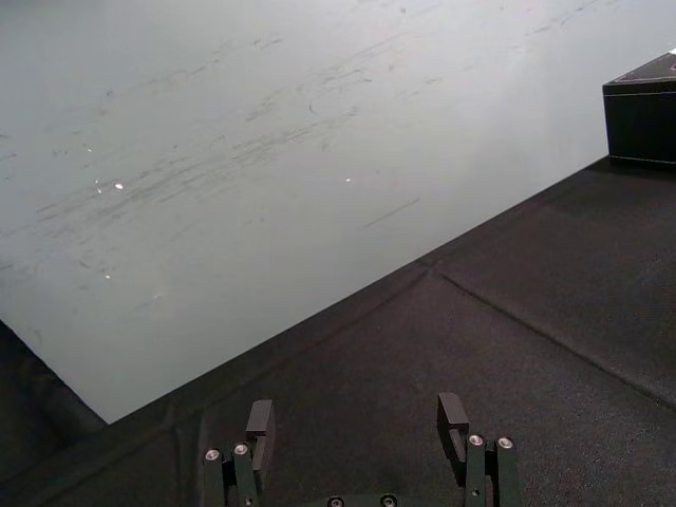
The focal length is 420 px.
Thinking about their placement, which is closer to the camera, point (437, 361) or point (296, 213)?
point (437, 361)

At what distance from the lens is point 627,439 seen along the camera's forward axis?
249mm

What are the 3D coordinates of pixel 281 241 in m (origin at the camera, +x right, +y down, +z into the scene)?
(-0.096, -0.020, 0.670)

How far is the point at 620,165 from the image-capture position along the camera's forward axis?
0.577 meters

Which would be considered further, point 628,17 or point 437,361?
point 628,17

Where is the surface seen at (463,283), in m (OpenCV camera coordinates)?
(0.141, 0.035, 0.486)

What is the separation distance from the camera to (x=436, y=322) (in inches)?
17.44

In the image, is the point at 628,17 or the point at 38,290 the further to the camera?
the point at 628,17

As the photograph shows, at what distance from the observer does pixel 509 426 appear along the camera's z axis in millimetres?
297

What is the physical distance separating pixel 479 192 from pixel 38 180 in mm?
688

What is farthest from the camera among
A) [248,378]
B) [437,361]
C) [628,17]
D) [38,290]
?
[628,17]

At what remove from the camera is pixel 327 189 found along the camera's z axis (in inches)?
26.17

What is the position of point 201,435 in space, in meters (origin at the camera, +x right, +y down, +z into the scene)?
(-0.150, 0.194, 0.444)

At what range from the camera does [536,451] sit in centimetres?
27.0

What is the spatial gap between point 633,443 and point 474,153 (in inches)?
21.94

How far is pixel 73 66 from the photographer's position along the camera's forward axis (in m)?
0.552

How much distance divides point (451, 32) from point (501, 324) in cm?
47.6

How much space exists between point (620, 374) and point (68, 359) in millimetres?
717

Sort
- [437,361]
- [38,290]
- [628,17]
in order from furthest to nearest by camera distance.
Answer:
[628,17], [38,290], [437,361]

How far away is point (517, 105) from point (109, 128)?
64.4cm

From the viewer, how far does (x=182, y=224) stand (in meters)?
0.624

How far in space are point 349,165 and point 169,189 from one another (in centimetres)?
27.1

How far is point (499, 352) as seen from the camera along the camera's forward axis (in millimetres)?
369
